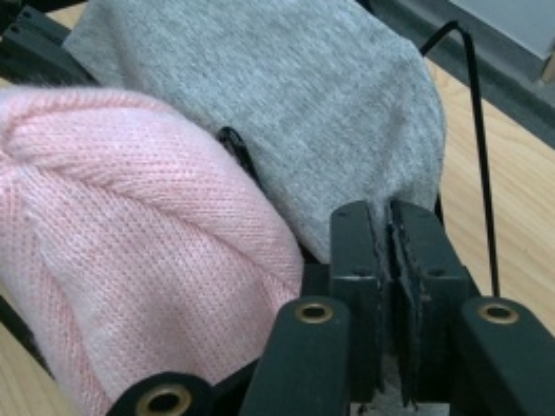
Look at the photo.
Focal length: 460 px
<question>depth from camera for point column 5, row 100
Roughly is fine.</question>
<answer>10 centimeters</answer>
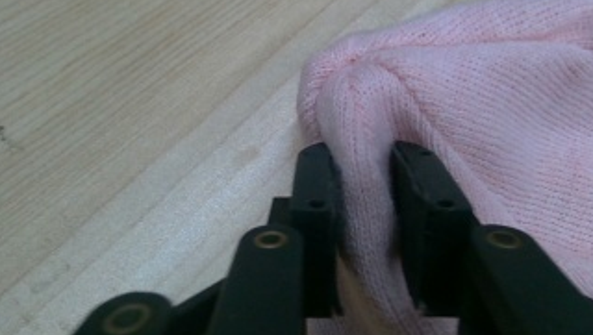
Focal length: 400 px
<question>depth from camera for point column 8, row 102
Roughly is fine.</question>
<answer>14 centimeters</answer>
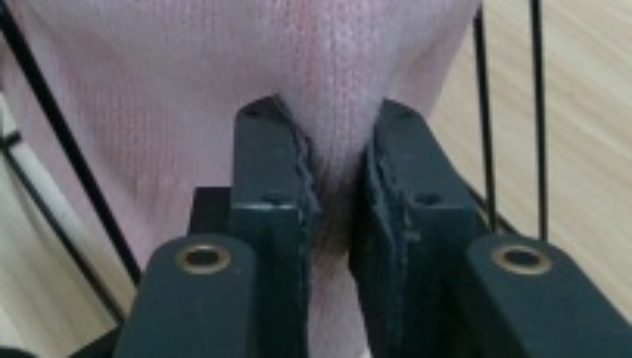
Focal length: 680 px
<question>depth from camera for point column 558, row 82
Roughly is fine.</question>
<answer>36 centimeters</answer>
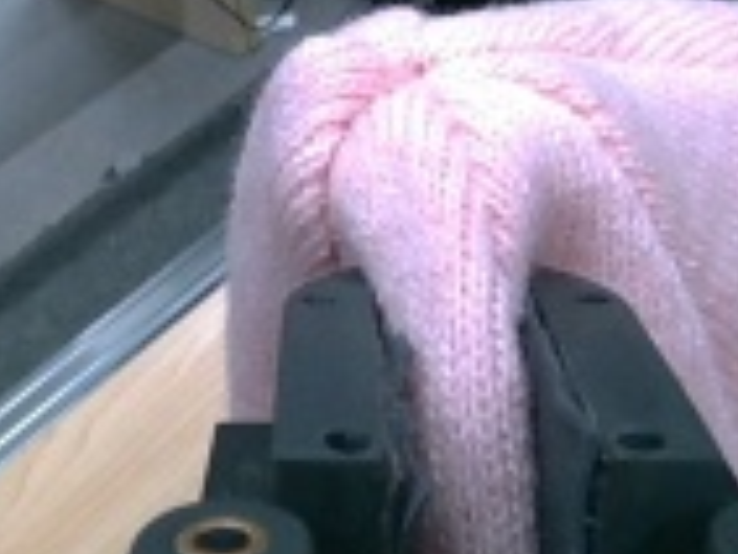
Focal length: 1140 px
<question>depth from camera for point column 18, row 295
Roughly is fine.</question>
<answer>151 centimeters</answer>
